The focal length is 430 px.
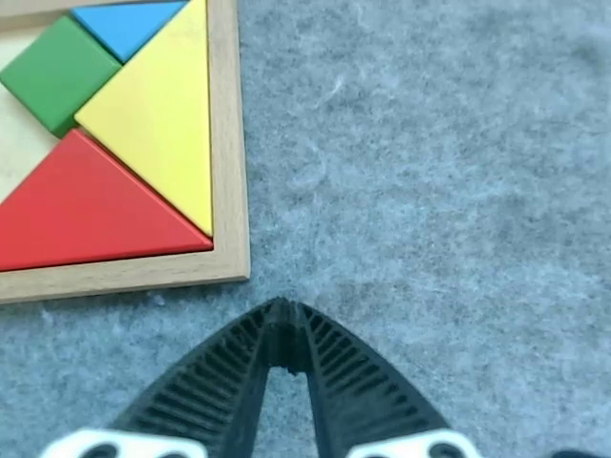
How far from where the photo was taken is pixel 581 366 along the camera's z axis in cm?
13.1

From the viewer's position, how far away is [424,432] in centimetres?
8.2

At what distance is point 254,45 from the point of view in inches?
6.43

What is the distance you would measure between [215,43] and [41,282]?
0.327 feet

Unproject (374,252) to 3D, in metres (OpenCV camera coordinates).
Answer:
(0.019, 0.008, 0.142)

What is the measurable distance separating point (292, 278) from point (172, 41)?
0.312 feet

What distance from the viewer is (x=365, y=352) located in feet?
0.340

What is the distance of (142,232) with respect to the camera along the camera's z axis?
0.139 m

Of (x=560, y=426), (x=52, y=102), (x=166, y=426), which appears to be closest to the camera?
(x=166, y=426)

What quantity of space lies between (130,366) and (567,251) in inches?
5.69

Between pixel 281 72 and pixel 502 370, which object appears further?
pixel 281 72

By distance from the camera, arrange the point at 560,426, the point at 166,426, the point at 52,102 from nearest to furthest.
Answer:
the point at 166,426, the point at 560,426, the point at 52,102

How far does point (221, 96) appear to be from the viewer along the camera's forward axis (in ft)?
0.491

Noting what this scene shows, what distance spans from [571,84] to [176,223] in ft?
0.473

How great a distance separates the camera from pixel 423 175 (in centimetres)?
14.7

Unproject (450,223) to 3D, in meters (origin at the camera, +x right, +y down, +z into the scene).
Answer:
(0.044, -0.002, 0.143)

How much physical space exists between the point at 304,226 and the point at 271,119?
0.042m

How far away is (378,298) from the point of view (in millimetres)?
139

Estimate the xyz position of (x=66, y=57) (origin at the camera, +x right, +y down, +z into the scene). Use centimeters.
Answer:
(-9.0, -6.2, 15.5)

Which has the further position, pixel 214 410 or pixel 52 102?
pixel 52 102

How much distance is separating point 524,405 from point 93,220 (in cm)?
14.6

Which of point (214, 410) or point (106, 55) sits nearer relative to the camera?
point (214, 410)

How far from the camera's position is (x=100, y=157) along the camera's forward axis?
14.5 centimetres
